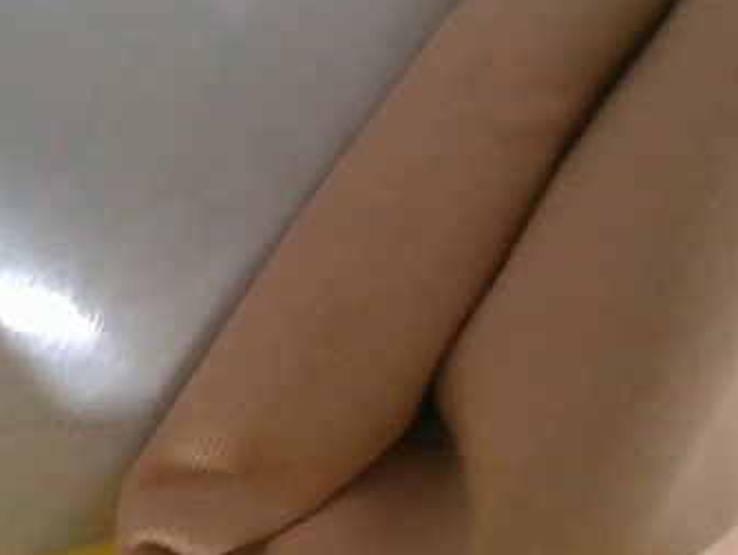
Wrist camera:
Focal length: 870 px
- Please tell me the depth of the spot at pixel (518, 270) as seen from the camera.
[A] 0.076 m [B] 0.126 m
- [A] 0.076 m
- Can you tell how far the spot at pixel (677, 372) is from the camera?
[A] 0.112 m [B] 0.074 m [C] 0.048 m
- [B] 0.074 m
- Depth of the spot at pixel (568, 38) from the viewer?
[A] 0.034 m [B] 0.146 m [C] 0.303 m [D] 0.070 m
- [D] 0.070 m
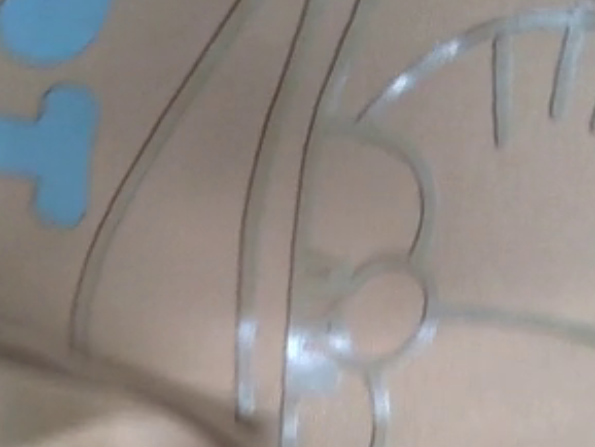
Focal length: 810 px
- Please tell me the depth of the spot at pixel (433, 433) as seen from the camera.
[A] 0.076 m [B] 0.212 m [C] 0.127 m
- [C] 0.127 m
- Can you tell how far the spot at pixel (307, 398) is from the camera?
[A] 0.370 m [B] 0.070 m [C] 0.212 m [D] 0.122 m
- [D] 0.122 m
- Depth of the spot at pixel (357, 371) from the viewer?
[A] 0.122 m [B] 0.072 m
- [A] 0.122 m
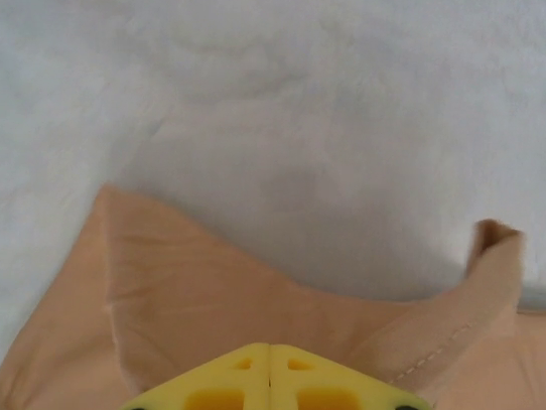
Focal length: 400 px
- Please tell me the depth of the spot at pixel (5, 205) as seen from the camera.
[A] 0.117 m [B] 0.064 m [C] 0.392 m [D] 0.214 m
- [D] 0.214 m
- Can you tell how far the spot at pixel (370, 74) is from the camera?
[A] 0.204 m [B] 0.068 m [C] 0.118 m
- [A] 0.204 m
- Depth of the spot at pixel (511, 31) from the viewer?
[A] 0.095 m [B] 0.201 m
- [B] 0.201 m
